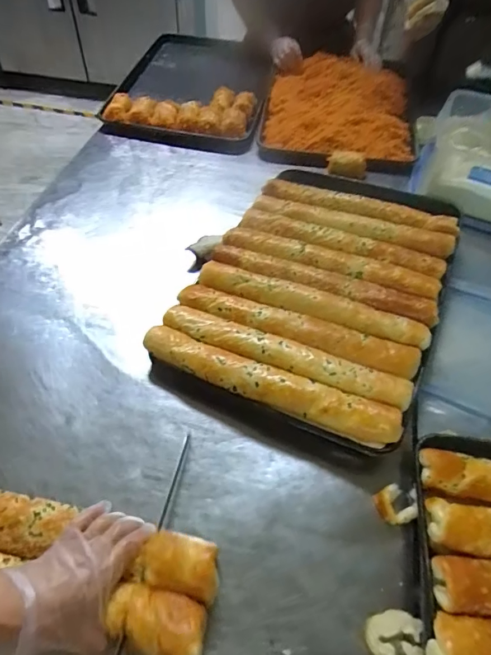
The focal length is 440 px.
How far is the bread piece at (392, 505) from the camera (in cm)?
56.3
